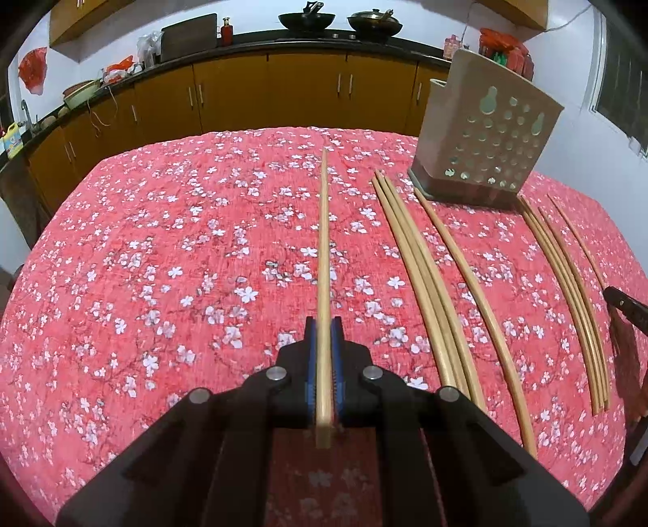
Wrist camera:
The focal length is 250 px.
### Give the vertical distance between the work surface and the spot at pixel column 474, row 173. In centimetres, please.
roughly 3.5 cm

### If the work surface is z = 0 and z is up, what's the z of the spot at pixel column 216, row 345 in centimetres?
roughly 0.0 cm

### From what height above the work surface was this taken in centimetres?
roughly 12.3 cm

